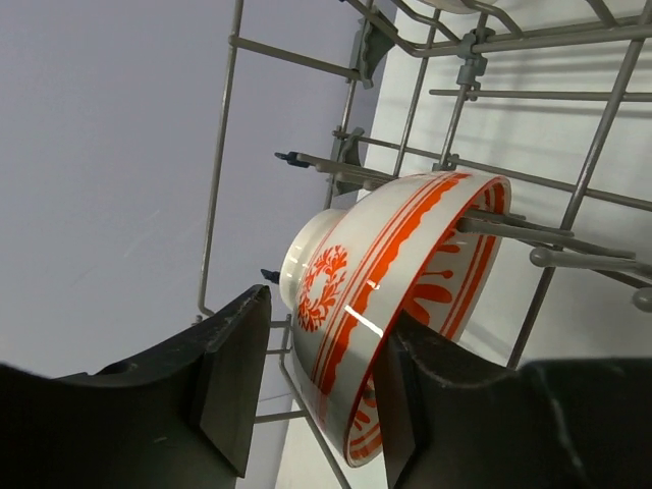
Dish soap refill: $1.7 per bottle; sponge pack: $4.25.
### Estimate depth: the surface at 215,366. In centimetres, please. No need to be exact. Leave out the unit.
9

### Of the two, the surface at 291,199 and the patterned bowl at pixel 408,246, which is closest to the camera?
patterned bowl at pixel 408,246

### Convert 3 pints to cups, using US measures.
6 cups

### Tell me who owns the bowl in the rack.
The photo can't show who owns the bowl.

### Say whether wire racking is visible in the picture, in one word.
Yes

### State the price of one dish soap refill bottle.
$1.7 per bottle

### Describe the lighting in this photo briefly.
Dim and somewhat uneven

